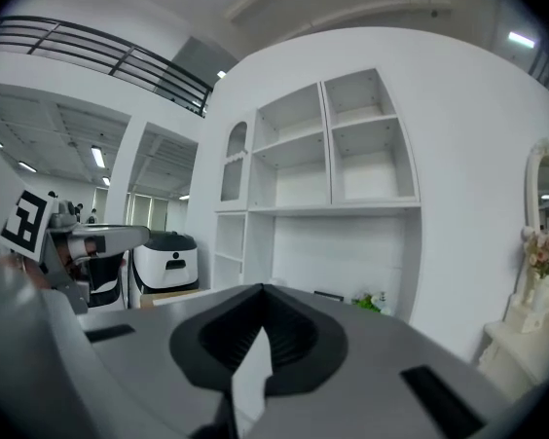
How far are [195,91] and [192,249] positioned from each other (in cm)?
276.2

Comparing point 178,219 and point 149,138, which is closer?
point 149,138

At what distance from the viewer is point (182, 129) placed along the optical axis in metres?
1.62

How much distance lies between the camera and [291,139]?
61.1cm

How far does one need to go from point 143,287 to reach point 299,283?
1.10 meters

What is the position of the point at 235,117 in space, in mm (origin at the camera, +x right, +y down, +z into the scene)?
(-412, -1089, 1323)

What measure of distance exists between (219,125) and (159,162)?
219.9cm

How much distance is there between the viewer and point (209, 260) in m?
1.32

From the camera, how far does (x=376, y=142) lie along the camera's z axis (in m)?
0.53

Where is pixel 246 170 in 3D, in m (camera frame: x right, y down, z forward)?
(-0.145, -0.256, 0.735)

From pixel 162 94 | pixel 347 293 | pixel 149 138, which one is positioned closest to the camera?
pixel 347 293

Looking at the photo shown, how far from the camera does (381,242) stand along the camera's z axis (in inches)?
23.07

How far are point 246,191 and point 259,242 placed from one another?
28.6 cm

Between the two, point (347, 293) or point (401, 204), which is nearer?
point (401, 204)

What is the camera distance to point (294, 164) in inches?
33.34

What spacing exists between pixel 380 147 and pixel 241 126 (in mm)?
795

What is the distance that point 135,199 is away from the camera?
181.66 inches

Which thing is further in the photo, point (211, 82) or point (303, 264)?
point (211, 82)

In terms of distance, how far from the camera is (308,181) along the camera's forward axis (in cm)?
81.5

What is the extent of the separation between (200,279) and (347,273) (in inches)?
56.21

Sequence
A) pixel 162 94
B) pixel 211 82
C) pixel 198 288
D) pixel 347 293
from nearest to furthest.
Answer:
pixel 347 293 < pixel 198 288 < pixel 162 94 < pixel 211 82

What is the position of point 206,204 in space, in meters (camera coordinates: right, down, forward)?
(-0.711, -0.150, 1.441)

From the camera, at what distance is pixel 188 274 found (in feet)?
3.57
